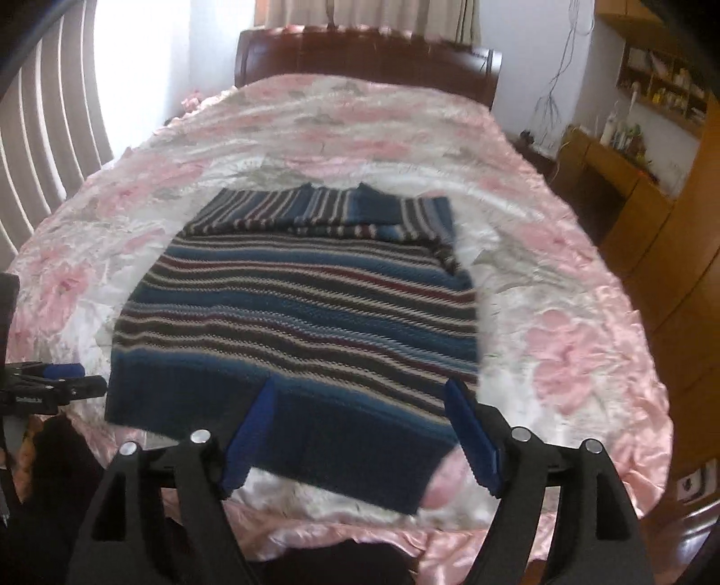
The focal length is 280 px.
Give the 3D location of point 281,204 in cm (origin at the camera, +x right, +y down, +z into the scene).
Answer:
(-15.4, -20.3, 50.9)

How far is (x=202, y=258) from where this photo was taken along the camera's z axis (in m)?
0.40

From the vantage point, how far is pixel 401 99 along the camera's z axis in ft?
3.79

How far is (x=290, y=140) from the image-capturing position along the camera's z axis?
2.601 ft

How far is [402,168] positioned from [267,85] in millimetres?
1202

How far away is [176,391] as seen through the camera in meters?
0.26

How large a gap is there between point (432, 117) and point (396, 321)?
3.987 feet

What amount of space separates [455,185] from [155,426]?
73.6 centimetres

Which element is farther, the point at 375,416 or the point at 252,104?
the point at 252,104

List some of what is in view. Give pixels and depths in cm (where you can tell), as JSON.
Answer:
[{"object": "bed", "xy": [563, 252], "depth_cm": 47.7}, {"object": "dark wooden headboard", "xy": [369, 59]}, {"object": "striped sweater", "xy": [306, 306], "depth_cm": 33.8}]

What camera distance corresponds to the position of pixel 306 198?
527 millimetres

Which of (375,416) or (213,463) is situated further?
(375,416)

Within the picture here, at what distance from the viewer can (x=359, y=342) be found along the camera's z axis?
0.31 metres

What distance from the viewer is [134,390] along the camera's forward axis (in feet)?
0.81

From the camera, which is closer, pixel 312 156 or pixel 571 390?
pixel 571 390

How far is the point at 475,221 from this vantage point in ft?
1.64

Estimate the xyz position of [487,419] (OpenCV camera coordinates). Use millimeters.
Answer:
(44, 39, 82)

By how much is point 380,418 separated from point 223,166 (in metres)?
0.76
